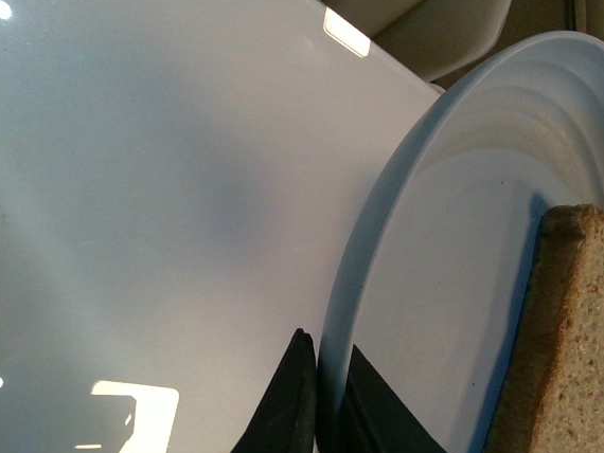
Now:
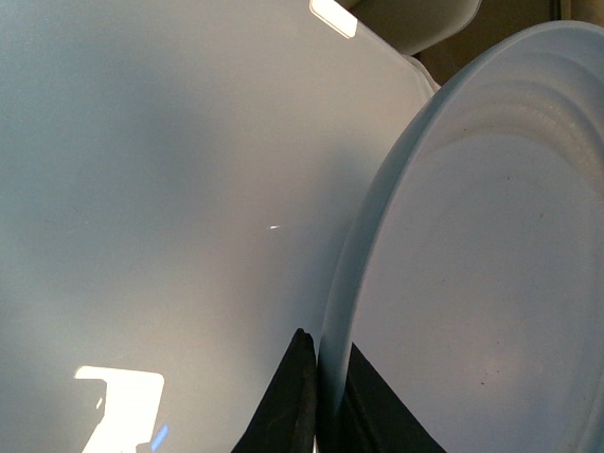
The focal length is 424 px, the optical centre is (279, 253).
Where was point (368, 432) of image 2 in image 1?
on the gripper
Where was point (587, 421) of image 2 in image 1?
out of view
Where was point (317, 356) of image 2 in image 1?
on the gripper
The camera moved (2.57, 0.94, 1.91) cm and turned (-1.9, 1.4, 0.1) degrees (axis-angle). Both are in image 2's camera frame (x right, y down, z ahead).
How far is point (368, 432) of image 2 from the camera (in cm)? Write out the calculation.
Same point in image 1: it moves with the camera, so can't triangulate
Depth by eye ≈ 6.8 cm
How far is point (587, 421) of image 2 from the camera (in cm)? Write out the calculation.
Same point in image 1: out of view, so can't triangulate
Depth by eye ≈ 18.1 cm
